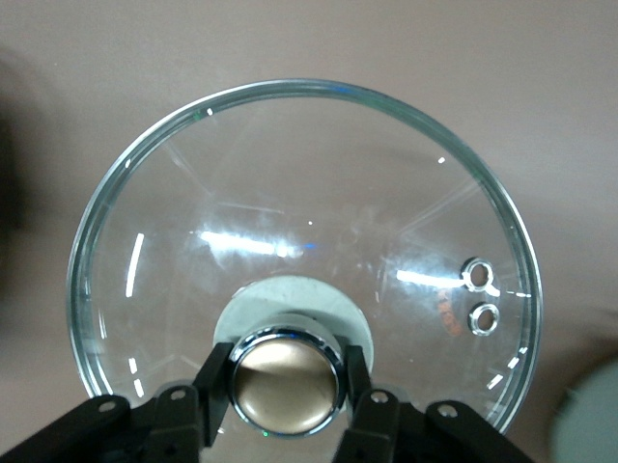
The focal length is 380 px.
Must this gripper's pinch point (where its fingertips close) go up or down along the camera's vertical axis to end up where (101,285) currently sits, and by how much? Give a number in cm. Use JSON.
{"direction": "up", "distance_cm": 3.5}

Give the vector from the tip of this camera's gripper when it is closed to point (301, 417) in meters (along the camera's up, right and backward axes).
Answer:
(-0.007, 0.006, 0.023)

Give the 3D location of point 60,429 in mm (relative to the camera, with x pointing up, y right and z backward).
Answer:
(-50, -65, -96)

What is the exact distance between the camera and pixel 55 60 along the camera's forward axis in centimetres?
38.7

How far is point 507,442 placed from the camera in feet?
0.311

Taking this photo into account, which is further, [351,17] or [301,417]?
[351,17]

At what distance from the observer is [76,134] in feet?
1.327

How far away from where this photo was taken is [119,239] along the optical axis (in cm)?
20.9

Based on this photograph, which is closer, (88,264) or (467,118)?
(88,264)

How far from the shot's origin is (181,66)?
383mm

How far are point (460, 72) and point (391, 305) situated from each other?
0.247 meters

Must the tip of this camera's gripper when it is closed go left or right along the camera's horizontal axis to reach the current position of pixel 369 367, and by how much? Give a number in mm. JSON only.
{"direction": "right", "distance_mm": 36}

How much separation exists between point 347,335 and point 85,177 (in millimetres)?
383

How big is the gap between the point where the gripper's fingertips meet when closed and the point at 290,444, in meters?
0.103

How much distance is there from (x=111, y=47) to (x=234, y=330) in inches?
14.34

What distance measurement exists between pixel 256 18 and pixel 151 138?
250 millimetres

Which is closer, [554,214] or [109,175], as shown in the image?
[109,175]

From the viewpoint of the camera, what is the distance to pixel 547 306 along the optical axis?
424 mm

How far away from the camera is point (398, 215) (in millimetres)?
343

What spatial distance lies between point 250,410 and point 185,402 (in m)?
0.038

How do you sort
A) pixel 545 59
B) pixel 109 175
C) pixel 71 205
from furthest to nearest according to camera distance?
1. pixel 71 205
2. pixel 545 59
3. pixel 109 175

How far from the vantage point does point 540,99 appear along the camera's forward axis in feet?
1.225

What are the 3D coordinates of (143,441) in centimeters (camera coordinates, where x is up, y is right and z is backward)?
(-5.8, -4.7, -10.4)

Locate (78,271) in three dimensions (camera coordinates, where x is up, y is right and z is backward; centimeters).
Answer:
(-1.9, -12.2, -19.4)

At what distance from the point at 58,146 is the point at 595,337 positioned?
0.645 metres

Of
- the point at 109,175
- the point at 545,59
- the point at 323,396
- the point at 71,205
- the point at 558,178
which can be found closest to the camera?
the point at 323,396

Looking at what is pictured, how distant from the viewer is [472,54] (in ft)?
1.205
